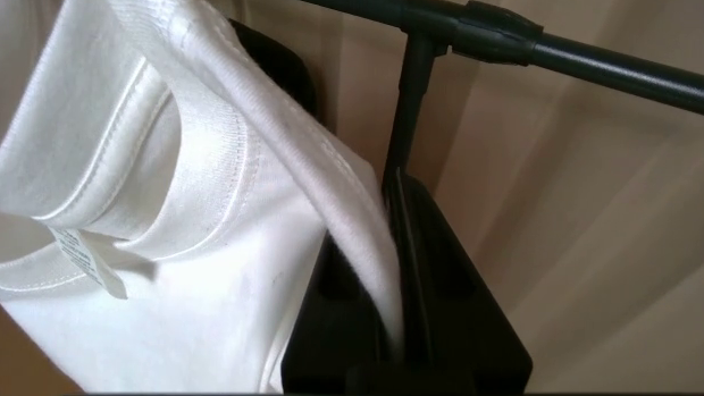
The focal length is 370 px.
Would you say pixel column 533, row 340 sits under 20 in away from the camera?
no
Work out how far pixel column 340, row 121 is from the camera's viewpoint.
67.2 cm
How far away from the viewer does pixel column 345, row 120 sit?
67.3 cm
